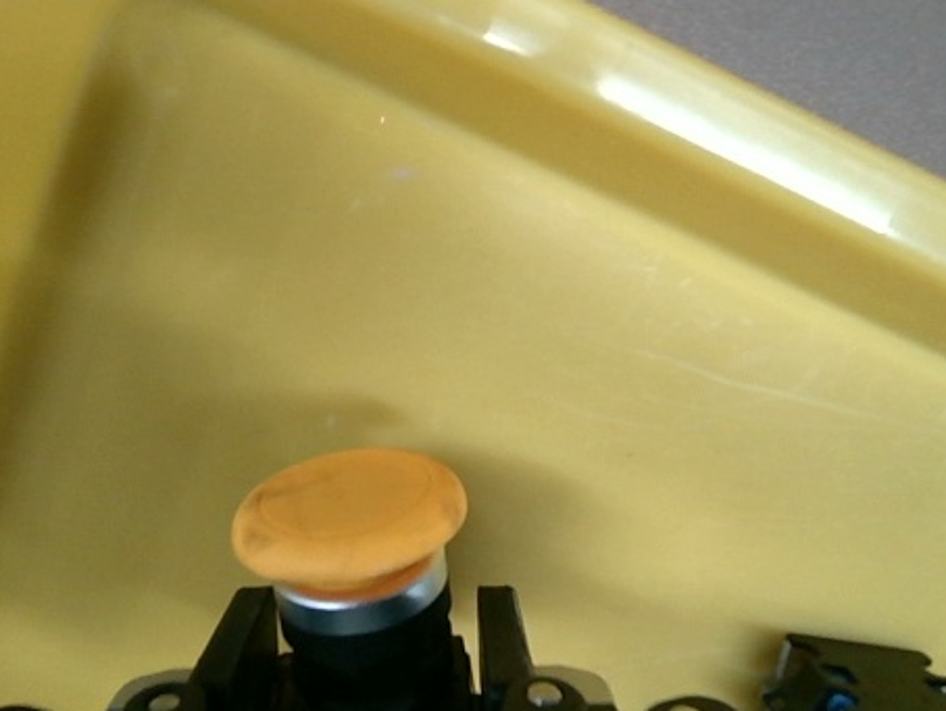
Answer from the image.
Is a gripper opening of 20 millimetres wide enough to fit around the orange-yellow cap at pixel column 351, row 522? Return a boolean.

False

Up or down in the image: which way must the yellow tray at pixel column 221, row 178 move to reach the orange-yellow cap at pixel column 351, row 522?

Down

Which direction must the yellow tray at pixel column 221, row 178 be moved, horizontally, to be centred in the photograph?

Right

